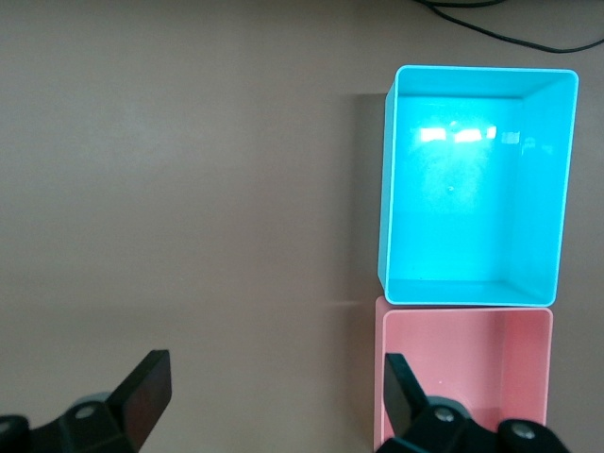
(1) In this picture, how far from the camera is the pink-red bin at (453,349) in mm?
Solution: 615 millimetres
(2) What's the z-distance of the blue bin at (385,189) from the camera in mm?
Solution: 541 millimetres
(3) Tell me the distance from the viewpoint to pixel (131,382). Measure in mm.
Solution: 123 millimetres
(4) Next: pixel (219,351) or pixel (550,297), which is closer to the camera?
Solution: pixel (550,297)
(5) I'd like the distance from the camera to pixel (276,130). Measure in mm.
Solution: 577 millimetres
(6) Guess how far pixel (173,101) is from the lens. Measure in mm.
Solution: 571 millimetres
(7) does pixel (357,209) sit further than 1100 millimetres away from the lens
Solution: nope
